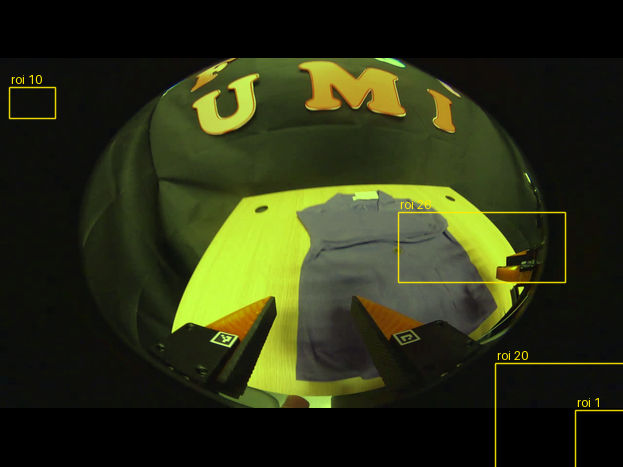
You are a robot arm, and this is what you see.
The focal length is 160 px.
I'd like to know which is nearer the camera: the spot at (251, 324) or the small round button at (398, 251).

spot at (251, 324)

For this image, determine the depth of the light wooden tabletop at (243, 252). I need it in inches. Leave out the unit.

16.5

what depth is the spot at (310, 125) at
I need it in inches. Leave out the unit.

17.0

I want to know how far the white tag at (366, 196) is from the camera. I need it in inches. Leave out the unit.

22.6

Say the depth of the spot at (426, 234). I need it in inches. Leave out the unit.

14.1

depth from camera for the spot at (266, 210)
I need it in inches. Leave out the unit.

23.5

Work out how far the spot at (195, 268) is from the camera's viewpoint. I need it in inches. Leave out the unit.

30.0

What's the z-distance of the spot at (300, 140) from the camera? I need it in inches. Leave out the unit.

19.1

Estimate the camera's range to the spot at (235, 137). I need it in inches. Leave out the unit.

17.6

